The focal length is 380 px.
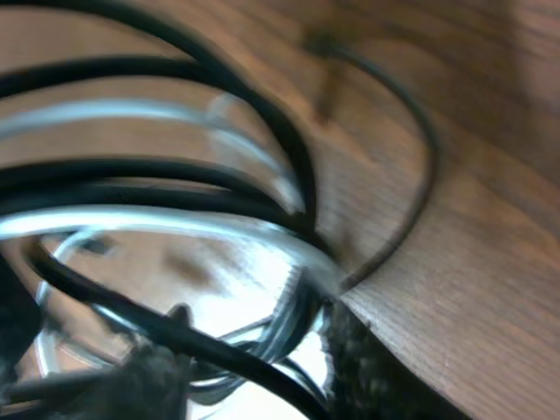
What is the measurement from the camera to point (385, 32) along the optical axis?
17.9 centimetres

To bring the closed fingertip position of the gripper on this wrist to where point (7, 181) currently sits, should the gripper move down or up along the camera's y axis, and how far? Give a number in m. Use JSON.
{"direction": "up", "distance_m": 0.040}

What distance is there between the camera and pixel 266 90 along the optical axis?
0.203 metres

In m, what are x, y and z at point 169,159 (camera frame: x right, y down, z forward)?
(-0.068, -0.031, 0.228)

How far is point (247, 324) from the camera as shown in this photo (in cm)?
21.1

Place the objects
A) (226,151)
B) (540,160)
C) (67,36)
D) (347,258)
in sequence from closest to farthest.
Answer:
(540,160)
(347,258)
(226,151)
(67,36)

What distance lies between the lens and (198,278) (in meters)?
0.223

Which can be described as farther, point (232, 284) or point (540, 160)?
point (232, 284)

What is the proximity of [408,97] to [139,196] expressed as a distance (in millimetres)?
144

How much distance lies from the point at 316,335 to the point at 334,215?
6.2cm

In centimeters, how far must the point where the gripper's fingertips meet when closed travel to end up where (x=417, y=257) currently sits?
10.8

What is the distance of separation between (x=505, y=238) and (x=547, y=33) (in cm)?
8.2

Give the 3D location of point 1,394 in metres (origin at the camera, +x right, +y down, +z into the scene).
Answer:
(-0.047, 0.031, 0.060)

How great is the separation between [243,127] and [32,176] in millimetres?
150

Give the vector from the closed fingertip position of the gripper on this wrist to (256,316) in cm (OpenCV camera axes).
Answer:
(-0.6, 2.5, 11.4)

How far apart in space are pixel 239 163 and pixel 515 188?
12.9 centimetres

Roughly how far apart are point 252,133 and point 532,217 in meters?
0.133

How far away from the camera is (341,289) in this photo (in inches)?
7.48

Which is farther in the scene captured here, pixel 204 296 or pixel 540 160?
pixel 204 296

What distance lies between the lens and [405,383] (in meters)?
0.061

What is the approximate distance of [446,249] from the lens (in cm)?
17.2

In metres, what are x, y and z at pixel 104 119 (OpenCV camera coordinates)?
(-0.121, -0.062, 0.251)

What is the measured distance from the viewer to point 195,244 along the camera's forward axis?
0.223 m

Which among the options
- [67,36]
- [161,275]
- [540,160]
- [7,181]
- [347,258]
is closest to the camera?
[7,181]

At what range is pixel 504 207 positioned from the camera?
16.3 centimetres

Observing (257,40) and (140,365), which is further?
(257,40)

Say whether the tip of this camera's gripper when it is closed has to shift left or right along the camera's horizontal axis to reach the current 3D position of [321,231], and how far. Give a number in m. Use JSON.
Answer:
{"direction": "right", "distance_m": 0.028}
